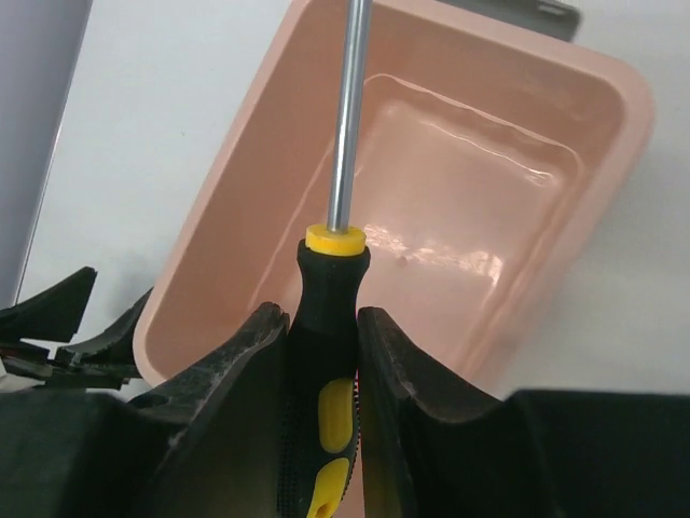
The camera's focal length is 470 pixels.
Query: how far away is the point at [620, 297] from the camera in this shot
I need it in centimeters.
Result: I'd say 34.0 cm.
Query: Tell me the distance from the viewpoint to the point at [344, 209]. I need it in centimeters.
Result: Estimated at 12.7 cm.
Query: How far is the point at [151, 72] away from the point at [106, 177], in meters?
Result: Best guess: 0.122 m.
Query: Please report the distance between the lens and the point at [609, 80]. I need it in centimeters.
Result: About 21.9 cm.
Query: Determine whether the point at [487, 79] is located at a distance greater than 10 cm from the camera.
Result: Yes.
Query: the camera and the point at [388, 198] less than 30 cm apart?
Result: No.
